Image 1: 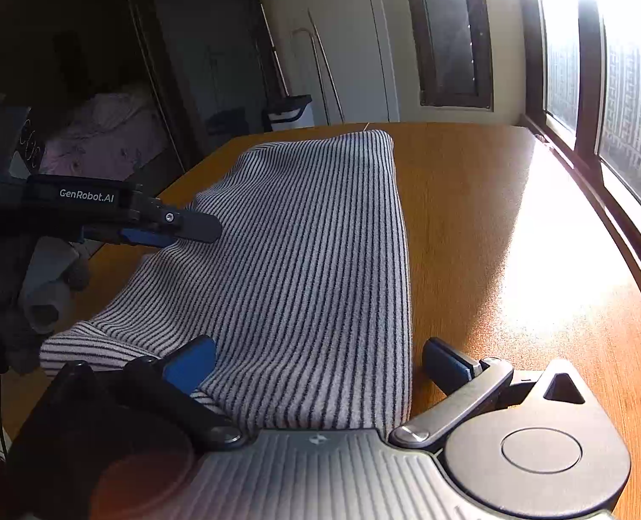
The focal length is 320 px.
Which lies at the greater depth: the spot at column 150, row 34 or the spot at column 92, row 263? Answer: spot at column 150, row 34
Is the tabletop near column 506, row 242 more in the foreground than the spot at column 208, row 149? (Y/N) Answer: Y
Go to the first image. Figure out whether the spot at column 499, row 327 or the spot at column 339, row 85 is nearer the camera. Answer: spot at column 499, row 327
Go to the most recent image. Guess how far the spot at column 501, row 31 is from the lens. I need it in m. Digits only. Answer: 1.247
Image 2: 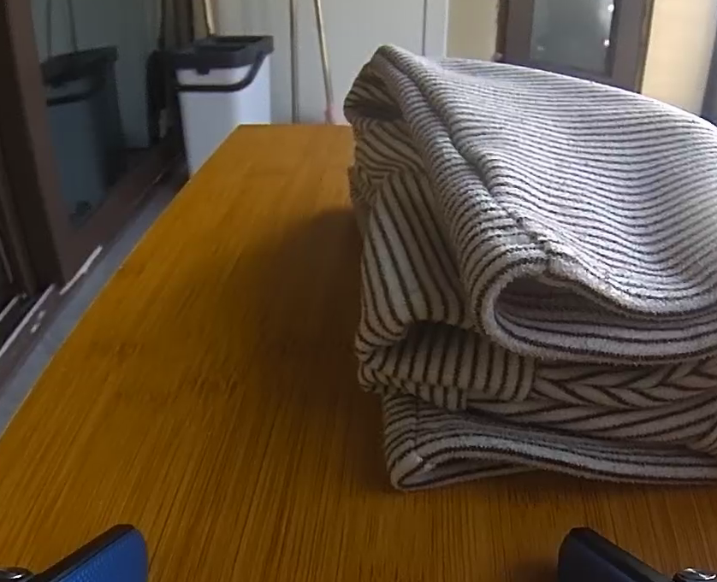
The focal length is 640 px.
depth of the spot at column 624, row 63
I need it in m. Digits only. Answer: 1.753
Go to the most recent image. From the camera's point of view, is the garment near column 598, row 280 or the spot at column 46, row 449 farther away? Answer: spot at column 46, row 449
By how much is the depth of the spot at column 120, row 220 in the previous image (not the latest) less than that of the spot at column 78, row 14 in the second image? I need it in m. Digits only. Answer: 1.461
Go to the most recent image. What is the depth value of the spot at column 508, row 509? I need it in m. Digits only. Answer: 0.161
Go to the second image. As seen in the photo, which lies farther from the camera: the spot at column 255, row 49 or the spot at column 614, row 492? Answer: spot at column 255, row 49
